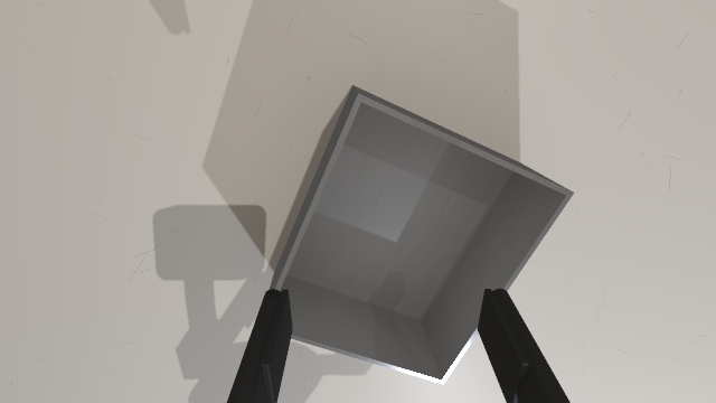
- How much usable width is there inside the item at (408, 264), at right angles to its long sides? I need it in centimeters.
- roughly 9 cm
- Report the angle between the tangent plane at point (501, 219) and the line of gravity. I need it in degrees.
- roughly 0 degrees
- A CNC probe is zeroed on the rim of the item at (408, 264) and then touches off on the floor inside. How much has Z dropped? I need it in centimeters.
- roughly 4 cm
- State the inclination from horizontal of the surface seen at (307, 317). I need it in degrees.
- roughly 90 degrees
